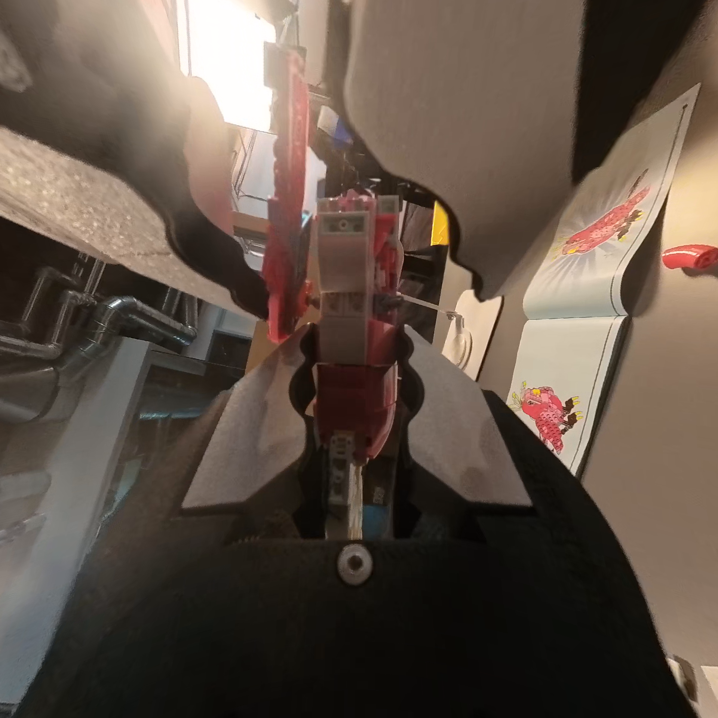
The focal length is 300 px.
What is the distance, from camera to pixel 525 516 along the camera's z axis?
62 mm

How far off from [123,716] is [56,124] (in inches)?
3.17

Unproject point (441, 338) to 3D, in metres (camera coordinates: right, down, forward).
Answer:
(0.181, -0.044, 0.659)

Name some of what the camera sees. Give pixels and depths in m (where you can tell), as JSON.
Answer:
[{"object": "counter", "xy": [668, 349], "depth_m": 0.219}, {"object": "bright window", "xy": [229, 58]}]

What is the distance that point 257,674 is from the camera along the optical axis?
0.039m

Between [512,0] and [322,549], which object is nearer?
[512,0]

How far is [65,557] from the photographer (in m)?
2.307

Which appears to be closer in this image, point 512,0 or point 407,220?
point 512,0

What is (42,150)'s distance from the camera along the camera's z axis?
0.046 metres

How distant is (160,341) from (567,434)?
3816 mm

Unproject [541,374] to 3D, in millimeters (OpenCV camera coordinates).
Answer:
(202, 17, 333)

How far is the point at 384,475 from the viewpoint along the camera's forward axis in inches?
119.32

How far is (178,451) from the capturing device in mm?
73

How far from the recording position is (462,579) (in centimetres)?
4.9

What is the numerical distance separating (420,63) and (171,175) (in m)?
0.054

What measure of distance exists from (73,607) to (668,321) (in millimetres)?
332

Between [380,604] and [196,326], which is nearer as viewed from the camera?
[380,604]

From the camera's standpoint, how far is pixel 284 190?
0.303 feet
